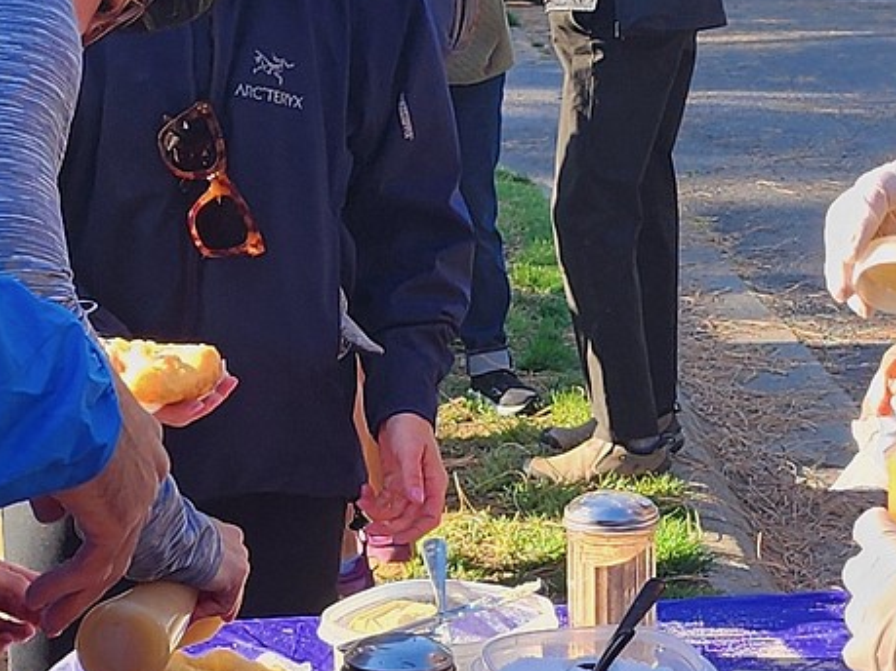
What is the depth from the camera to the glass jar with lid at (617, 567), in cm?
302.0
